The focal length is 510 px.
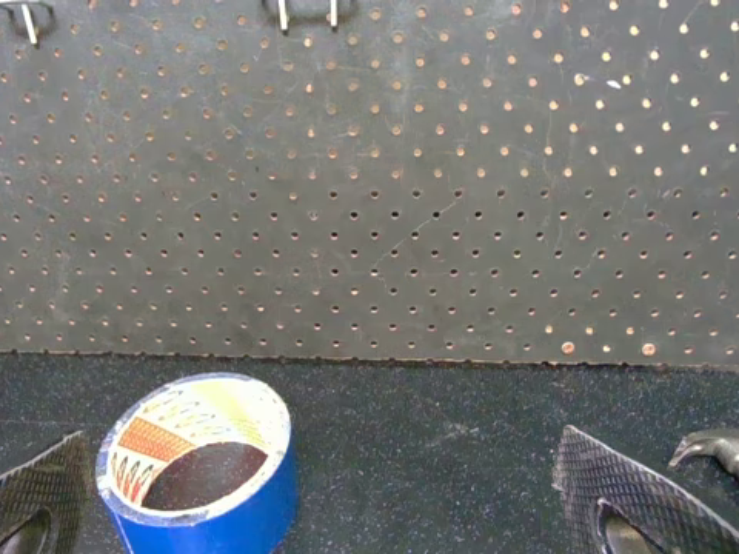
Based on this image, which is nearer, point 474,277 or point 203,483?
point 203,483

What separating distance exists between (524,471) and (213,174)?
25.3cm

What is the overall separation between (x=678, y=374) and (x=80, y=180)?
1.363 feet

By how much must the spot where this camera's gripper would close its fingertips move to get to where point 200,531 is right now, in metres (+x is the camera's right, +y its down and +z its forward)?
(-0.059, 0.071, 0.098)

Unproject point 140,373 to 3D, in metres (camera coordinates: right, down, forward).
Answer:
(-0.163, 0.068, 0.344)

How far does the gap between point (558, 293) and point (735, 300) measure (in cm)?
10.8

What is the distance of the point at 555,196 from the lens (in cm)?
31.6

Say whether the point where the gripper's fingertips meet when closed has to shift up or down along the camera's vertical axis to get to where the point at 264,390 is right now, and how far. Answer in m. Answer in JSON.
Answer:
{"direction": "down", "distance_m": 0.029}

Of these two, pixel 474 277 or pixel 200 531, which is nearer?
pixel 200 531

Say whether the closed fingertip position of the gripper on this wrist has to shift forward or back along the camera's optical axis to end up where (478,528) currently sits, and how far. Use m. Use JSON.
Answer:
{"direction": "forward", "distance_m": 0.151}

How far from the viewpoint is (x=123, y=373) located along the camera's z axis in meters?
0.34

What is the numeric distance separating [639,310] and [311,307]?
0.21 m

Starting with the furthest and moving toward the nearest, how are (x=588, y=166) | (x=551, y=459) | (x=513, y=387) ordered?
(x=513, y=387) > (x=588, y=166) > (x=551, y=459)

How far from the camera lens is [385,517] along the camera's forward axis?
0.830 feet

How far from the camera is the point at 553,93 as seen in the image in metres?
0.30

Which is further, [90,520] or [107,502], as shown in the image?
[90,520]

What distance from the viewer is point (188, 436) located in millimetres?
282

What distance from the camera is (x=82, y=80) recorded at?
29.8 cm

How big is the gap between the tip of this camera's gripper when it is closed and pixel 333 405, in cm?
22.8

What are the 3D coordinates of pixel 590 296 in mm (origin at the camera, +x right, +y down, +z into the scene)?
(141, 12, 337)

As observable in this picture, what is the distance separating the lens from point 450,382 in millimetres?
340

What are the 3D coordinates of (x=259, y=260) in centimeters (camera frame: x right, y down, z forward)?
(-7.4, -1.1, 33.5)

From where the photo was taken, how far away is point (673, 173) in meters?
0.31

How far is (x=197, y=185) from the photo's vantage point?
1.044ft

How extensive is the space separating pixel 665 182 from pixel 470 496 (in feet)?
0.70

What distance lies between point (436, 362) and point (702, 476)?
0.515 feet

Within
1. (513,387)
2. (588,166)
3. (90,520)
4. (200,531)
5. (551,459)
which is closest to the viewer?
(200,531)
